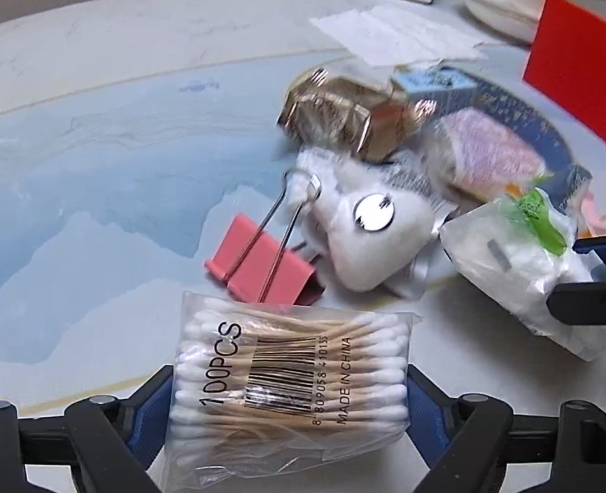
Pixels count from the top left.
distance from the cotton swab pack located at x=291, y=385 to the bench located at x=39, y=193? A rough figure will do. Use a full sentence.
The straight-line distance between the cotton swab pack located at x=291, y=385 and the bench located at x=39, y=193 is 23 cm.
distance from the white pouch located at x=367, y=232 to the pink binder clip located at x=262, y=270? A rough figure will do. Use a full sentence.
The straight-line distance between the white pouch located at x=367, y=232 and the pink binder clip located at x=262, y=270 is 5 cm.
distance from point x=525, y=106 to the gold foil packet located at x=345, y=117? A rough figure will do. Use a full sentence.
The straight-line distance between point x=525, y=106 and the gold foil packet located at x=345, y=117 is 24 cm.
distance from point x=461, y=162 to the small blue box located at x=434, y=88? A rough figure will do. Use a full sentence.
The straight-line distance between point x=461, y=162 and the small blue box located at x=434, y=88 is 11 cm.
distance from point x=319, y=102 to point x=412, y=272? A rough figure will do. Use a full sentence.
The straight-line distance between point x=319, y=102 and point x=412, y=272 is 13 cm.
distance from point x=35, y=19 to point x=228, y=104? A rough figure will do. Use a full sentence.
The straight-line distance between point x=35, y=19 and point x=228, y=104 is 40 cm.
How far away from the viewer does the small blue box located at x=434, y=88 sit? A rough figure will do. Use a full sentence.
The small blue box located at x=434, y=88 sits 34 cm from the camera.
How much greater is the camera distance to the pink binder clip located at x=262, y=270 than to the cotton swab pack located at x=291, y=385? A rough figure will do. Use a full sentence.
From the camera, the pink binder clip located at x=262, y=270 is more distant than the cotton swab pack located at x=291, y=385 by 9 cm.
